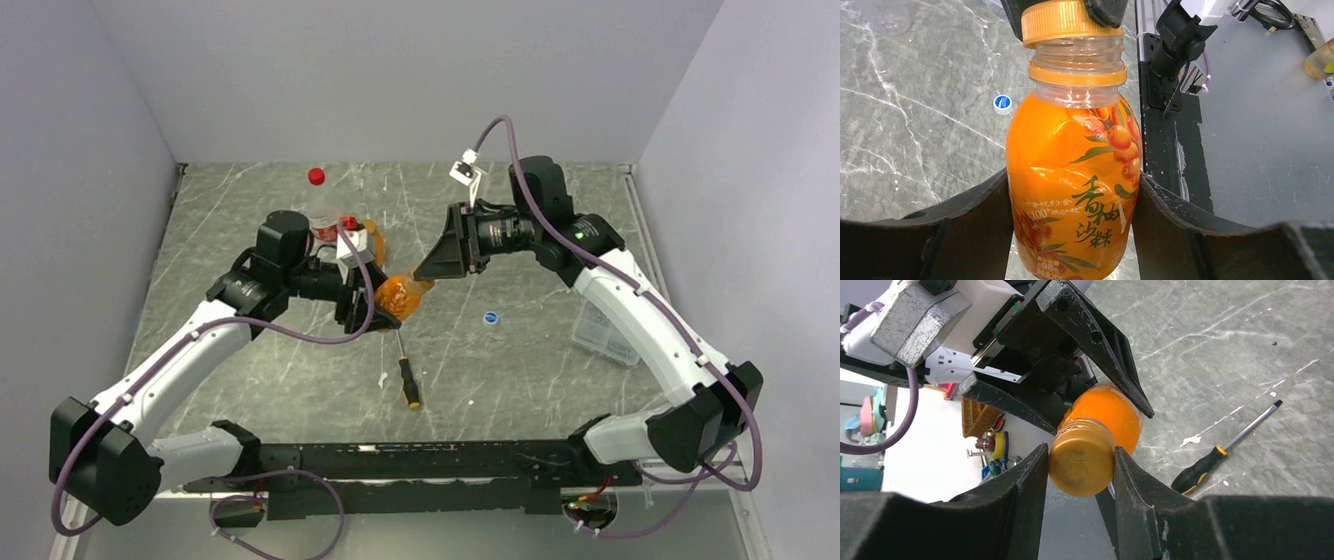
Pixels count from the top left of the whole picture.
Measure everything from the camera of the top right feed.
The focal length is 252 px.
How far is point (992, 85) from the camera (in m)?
0.441
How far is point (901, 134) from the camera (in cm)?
37.4
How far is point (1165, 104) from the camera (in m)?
0.490
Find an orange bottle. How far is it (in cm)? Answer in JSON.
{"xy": [1073, 163], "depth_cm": 9.4}
